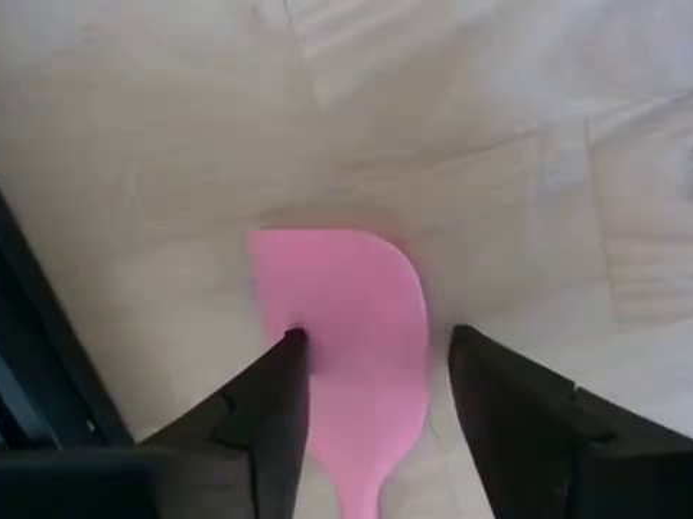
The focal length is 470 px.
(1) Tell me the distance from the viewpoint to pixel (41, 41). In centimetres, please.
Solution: 9.2
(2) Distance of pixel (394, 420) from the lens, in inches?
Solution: 4.5
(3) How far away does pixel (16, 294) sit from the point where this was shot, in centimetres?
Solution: 11.0
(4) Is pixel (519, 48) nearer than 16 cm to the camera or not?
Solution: Yes.
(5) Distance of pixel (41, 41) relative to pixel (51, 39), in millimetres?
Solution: 2
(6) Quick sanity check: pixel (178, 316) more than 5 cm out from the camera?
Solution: Yes.
